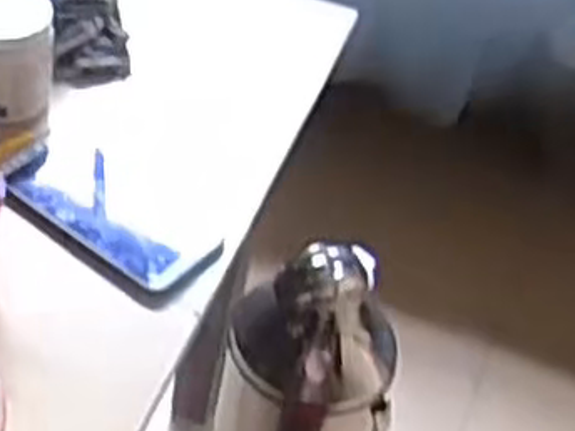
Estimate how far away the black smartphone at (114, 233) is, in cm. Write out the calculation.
Edges: (38, 164), (196, 277)
Physical size across the view ≈ 13.1 cm
Apparent size = sqrt((196 - 38)^2 + (277 - 164)^2) = 194 px
Focal length ≈ 1110 px
Depth = focal length * physical size / apparent size = 1110 * 13.1 / 194 = 75.0 cm
